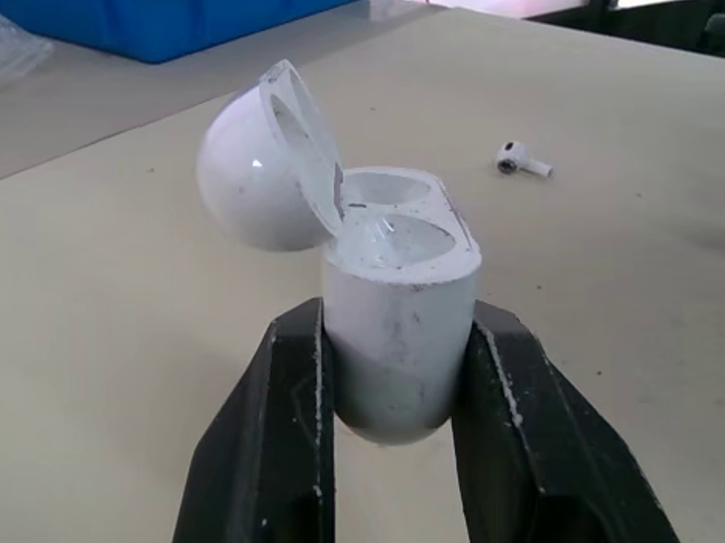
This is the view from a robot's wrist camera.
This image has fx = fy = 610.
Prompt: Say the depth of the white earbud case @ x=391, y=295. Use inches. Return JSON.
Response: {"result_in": 2.7}

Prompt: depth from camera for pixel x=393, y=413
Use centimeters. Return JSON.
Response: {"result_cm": 7.9}

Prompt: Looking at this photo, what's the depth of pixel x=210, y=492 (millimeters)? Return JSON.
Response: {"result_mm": 62}

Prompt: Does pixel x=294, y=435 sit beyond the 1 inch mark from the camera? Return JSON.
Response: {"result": true}

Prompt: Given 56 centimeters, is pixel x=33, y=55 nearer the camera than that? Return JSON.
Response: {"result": true}

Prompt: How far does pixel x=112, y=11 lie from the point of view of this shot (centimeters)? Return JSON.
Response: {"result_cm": 40.6}

